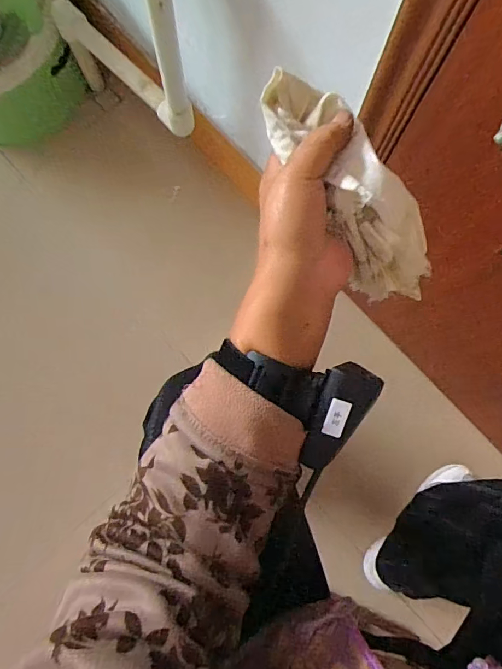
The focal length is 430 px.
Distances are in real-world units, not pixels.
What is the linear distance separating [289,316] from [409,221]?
106 mm

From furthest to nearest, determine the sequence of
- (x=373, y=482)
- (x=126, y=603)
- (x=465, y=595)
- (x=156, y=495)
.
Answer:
(x=373, y=482) > (x=465, y=595) > (x=156, y=495) > (x=126, y=603)

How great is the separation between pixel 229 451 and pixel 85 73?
3.066 feet

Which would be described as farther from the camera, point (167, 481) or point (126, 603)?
point (167, 481)

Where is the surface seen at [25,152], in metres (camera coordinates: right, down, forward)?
(-0.477, -0.387, 0.915)

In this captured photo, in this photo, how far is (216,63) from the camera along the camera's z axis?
0.65 meters

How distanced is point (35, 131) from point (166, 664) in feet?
3.27

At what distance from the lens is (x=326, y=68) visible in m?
0.54

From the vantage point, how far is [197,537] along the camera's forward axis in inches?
9.94

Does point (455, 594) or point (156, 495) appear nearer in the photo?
point (156, 495)

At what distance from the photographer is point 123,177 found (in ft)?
3.30

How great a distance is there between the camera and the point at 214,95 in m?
0.72

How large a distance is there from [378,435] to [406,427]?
0.189ft

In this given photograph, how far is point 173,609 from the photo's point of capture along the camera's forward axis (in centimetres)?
23.3

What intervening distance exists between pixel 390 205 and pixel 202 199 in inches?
33.03

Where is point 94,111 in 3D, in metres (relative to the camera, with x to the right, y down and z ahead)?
(-0.336, -0.481, 0.930)

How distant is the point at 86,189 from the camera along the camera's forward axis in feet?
3.25

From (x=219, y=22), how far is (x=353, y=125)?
1.361 feet

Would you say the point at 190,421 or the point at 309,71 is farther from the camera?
the point at 309,71

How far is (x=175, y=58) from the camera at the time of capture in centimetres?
59.6

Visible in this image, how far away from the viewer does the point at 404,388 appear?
0.81m

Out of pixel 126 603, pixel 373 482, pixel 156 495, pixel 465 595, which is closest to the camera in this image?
pixel 126 603

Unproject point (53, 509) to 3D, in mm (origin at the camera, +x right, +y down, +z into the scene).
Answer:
(-277, 246, 606)
